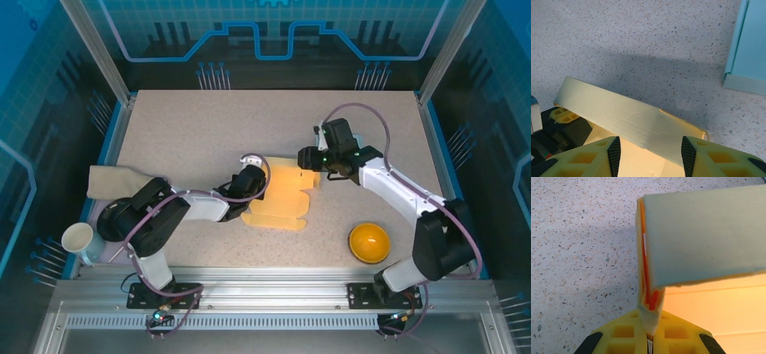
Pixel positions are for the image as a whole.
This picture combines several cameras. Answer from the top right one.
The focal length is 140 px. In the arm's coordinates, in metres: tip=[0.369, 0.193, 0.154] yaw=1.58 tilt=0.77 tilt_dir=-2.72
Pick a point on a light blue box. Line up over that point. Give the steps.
Light blue box: pixel (751, 44)
Spot straight below the gripper: (668, 137)
Gap right in the image ≈ 0.092 m
Gap up in the image ≈ 0.103 m
Image right, in the arm's axes = (cos(yaw), sin(yaw)) = (cos(1.58), sin(1.58)) = (-0.009, 1.000)
Image up, in the arm's axes = (-sin(yaw), cos(yaw)) = (-1.000, -0.009)
Move = gap right * image right + gap up * image up = 0.092 * (-0.009, 1.000) + 0.103 * (-1.000, -0.009) = (-0.104, 0.091) m
Target = tip + move = (0.369, 0.193) + (-0.104, 0.091) = (0.265, 0.284) m
Distance to move = sqrt((-0.104)^2 + 0.091^2) = 0.138 m
Lined up to begin with (within 0.02 m)? 0.138 >= 0.02, so no
